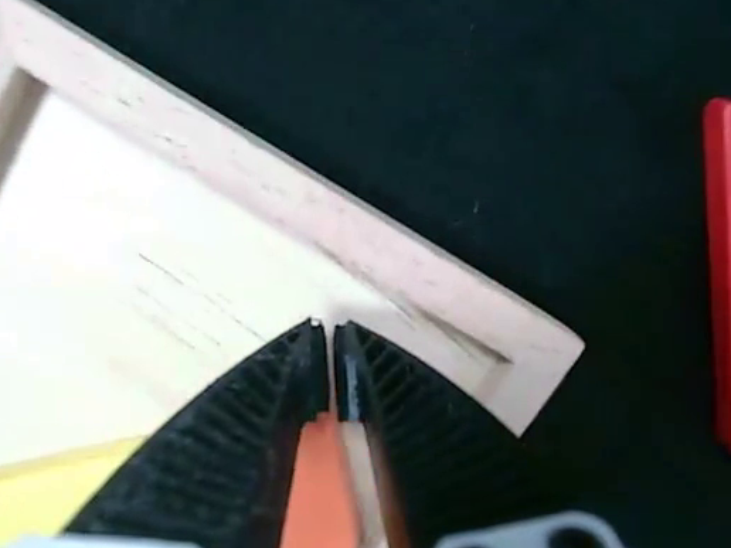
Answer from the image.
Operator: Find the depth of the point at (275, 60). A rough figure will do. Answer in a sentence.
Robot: The estimated depth of the point at (275, 60) from the camera is 5 inches.
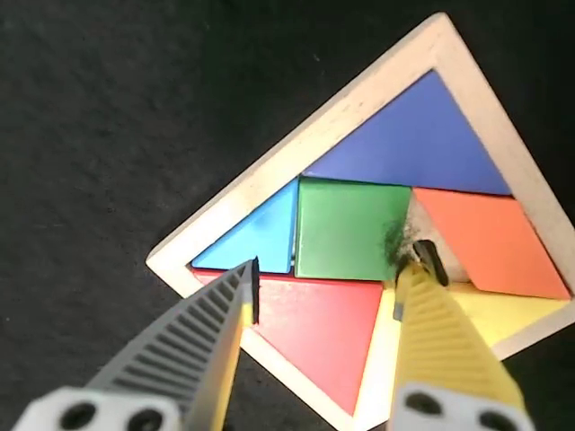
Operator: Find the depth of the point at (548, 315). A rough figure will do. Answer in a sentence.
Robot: The estimated depth of the point at (548, 315) from the camera is 6 inches.
